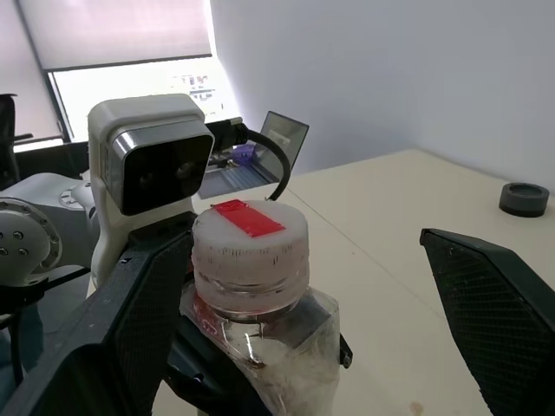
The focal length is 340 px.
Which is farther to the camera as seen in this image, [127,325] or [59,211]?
[59,211]

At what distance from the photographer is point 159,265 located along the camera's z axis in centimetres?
7.6

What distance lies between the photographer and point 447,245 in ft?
0.29

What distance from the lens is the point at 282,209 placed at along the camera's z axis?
117 millimetres

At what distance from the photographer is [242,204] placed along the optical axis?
12.7cm

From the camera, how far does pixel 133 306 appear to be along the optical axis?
63mm

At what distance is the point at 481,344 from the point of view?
7.4 centimetres

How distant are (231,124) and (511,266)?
0.13 meters

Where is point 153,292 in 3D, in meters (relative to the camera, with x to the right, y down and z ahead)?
(-0.025, 0.017, 0.071)

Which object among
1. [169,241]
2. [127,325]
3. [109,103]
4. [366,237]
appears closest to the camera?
[127,325]

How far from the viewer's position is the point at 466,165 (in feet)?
2.28

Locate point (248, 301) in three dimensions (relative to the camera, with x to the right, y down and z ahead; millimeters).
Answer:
(-6, 26, 97)

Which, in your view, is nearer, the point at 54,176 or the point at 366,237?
the point at 54,176

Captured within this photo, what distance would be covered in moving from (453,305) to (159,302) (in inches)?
2.80

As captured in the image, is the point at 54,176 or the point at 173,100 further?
the point at 54,176

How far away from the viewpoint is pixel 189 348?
0.356 ft

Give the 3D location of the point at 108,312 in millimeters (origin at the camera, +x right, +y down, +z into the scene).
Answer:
(-29, 18, 60)

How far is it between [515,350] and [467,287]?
0.057 feet

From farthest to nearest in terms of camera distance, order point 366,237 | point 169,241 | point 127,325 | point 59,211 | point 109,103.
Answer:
point 366,237 → point 59,211 → point 109,103 → point 169,241 → point 127,325

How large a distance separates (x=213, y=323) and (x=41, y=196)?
16.4 cm

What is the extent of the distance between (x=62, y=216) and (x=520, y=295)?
0.724 feet

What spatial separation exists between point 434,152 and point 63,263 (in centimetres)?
75.6

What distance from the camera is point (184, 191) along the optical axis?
0.15m
